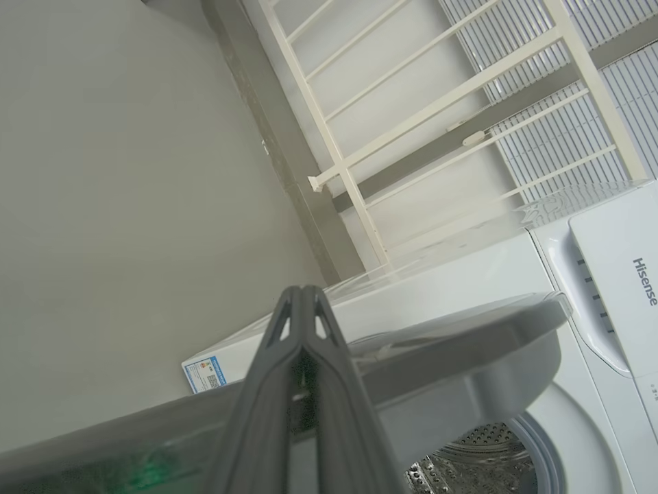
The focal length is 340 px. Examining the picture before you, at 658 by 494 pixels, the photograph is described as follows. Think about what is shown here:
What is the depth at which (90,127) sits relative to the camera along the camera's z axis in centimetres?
70.2

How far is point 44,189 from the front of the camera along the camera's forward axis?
585 mm

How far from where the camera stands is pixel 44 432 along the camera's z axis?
481 millimetres

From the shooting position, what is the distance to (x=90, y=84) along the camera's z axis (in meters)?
0.727

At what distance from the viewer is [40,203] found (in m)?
0.573

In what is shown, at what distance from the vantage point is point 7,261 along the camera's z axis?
50.6 cm

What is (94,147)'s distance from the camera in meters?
0.698

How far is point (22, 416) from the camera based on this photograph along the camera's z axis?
467 millimetres
